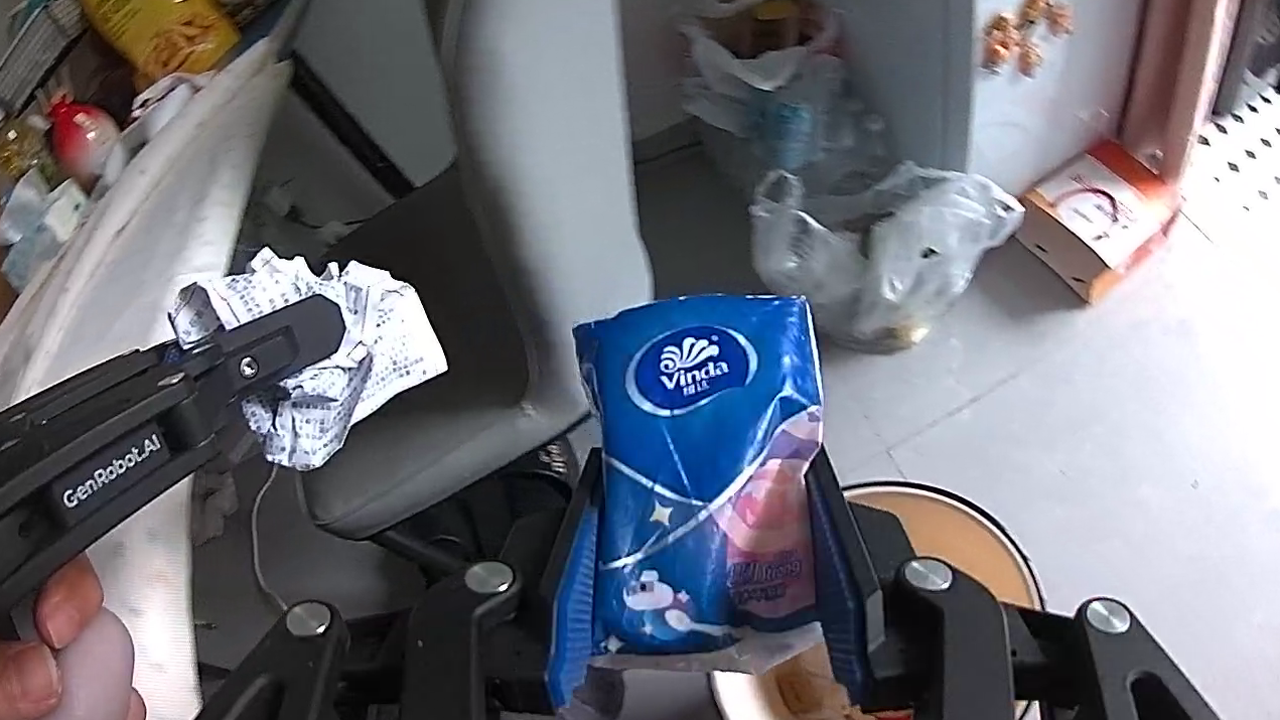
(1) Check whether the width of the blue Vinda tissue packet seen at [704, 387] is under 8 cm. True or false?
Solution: True.
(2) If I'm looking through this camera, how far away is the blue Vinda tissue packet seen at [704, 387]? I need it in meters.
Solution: About 0.108 m.
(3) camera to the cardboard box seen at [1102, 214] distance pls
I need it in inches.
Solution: About 34.3 in.
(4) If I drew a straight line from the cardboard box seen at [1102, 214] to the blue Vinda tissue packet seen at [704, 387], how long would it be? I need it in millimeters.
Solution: About 1027 mm.
